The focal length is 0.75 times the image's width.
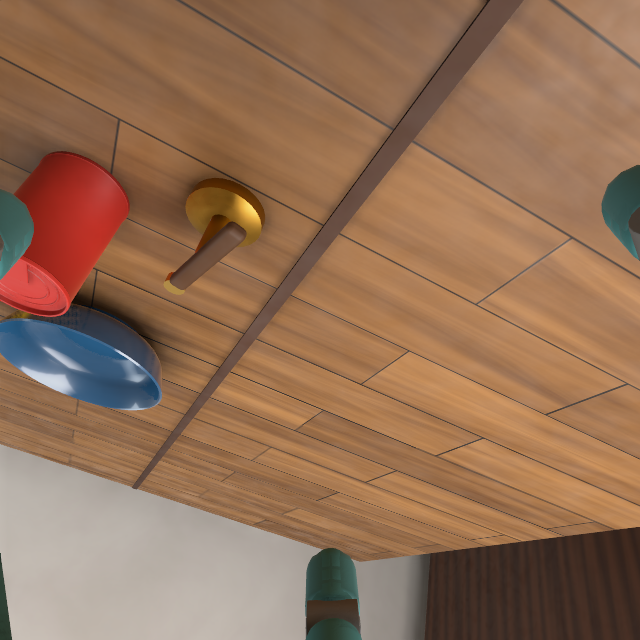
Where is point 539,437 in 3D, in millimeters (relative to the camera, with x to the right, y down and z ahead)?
(241, 129, 535)

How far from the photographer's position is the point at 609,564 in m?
1.173

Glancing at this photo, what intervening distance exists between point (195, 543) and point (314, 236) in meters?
1.543

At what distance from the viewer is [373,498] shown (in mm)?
833

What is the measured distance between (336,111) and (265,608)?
172.8 cm

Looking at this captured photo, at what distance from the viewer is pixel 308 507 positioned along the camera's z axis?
0.965 m

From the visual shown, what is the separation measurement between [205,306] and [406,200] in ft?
0.754

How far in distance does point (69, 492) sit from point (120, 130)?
1.522 m

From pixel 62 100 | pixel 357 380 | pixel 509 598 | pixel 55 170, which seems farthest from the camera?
pixel 509 598

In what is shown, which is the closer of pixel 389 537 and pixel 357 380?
pixel 357 380

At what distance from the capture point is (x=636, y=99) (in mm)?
237

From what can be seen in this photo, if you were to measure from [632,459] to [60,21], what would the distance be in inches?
25.00

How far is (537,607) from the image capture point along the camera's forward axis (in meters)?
1.297

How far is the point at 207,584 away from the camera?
5.160 ft

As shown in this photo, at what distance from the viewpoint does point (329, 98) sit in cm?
26.9

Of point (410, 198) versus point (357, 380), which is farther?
point (357, 380)

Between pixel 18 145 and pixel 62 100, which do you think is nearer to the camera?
pixel 62 100

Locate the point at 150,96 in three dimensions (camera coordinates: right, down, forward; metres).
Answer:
(-0.101, -0.134, 0.291)

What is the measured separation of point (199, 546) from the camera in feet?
5.292

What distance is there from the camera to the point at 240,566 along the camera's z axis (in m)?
1.640

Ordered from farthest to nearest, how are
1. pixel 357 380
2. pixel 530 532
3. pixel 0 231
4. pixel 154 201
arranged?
pixel 530 532
pixel 357 380
pixel 154 201
pixel 0 231

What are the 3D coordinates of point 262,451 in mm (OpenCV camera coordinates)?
(-89, 204, 756)

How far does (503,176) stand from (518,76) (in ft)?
0.194
